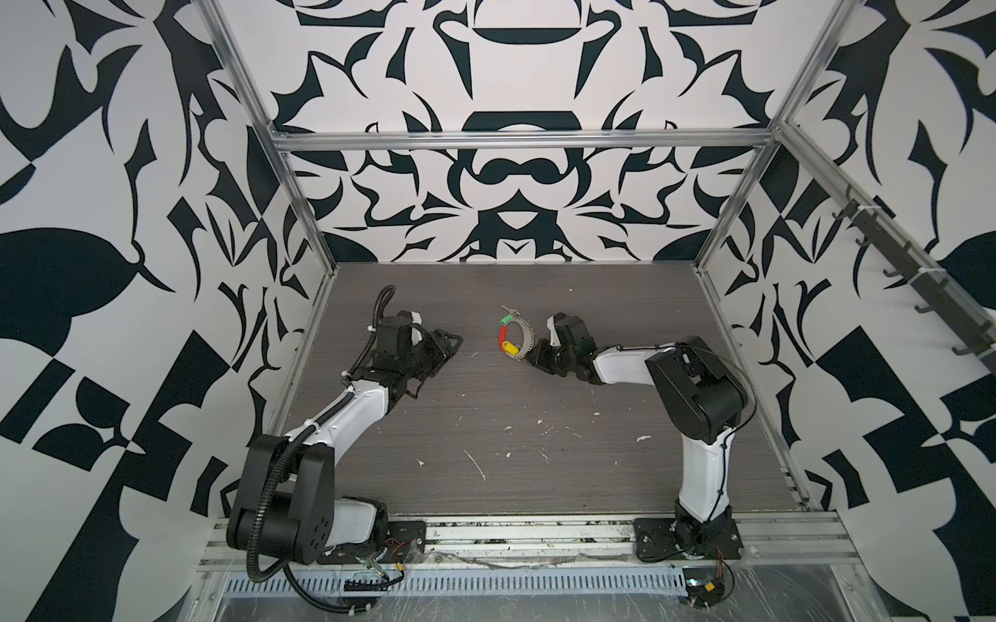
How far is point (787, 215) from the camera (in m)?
0.920
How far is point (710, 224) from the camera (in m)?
1.166
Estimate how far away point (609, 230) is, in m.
1.191
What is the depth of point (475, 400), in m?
0.944
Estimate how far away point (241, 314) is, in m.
0.867
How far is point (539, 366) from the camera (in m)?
0.910
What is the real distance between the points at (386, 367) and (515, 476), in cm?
37.2
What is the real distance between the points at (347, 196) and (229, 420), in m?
0.763
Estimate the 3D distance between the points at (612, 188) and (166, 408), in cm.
109.0
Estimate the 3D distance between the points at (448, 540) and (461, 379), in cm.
35.0
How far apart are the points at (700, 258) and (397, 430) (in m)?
1.037
